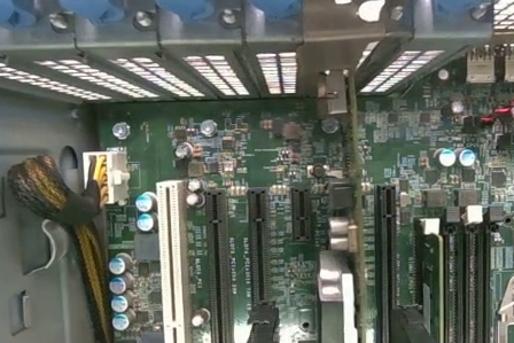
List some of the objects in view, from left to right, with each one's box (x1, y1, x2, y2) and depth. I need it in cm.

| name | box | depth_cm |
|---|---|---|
| cylindrical capacitor | [108, 254, 134, 275] | 21.3 |
| cylindrical capacitor | [109, 272, 134, 295] | 21.3 |
| cylindrical capacitor | [111, 310, 137, 332] | 21.4 |
| cylindrical capacitor | [135, 192, 157, 213] | 21.1 |
| cylindrical capacitor | [137, 213, 157, 233] | 21.1 |
| black expansion slot | [247, 188, 271, 304] | 21.2 |
| cylindrical capacitor | [434, 148, 457, 167] | 21.5 |

